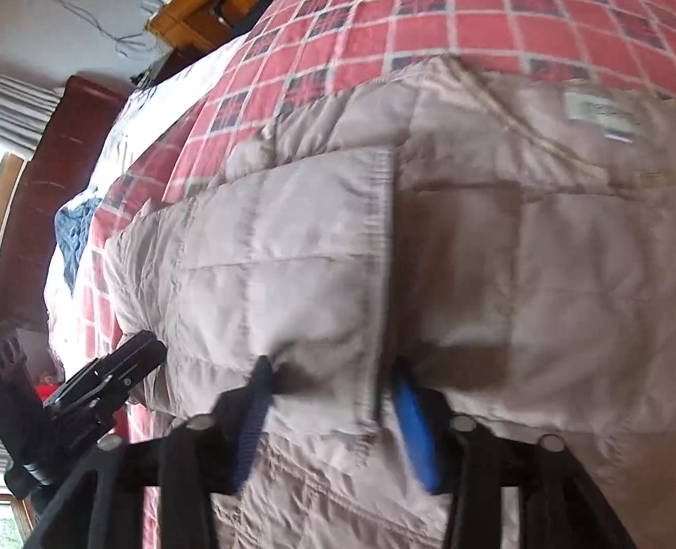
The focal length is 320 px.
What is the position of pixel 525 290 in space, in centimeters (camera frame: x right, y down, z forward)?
(7.4, 0.6, 10.9)

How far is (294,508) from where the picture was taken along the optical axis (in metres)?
0.138

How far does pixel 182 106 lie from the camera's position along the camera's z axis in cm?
111.2

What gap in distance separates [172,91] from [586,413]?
182.5cm

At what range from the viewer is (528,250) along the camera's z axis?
111 mm

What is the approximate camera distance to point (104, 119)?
1686mm

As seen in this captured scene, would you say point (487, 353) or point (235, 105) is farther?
point (235, 105)

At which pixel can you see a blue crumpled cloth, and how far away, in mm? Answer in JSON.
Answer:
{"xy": [75, 238], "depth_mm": 1330}

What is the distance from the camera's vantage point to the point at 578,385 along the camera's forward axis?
0.096 metres

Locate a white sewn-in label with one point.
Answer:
(596, 113)

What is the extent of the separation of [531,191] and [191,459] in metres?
0.159

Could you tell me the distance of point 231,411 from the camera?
0.274 ft

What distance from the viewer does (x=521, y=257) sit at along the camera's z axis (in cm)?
11.2

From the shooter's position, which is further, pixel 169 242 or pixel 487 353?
pixel 169 242

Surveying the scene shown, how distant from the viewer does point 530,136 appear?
125mm

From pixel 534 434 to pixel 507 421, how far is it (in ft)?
0.046

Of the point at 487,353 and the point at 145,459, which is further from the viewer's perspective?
the point at 487,353

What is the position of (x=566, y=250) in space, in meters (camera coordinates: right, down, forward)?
(0.093, -0.011, 0.104)

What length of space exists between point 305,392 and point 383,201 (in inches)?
3.14
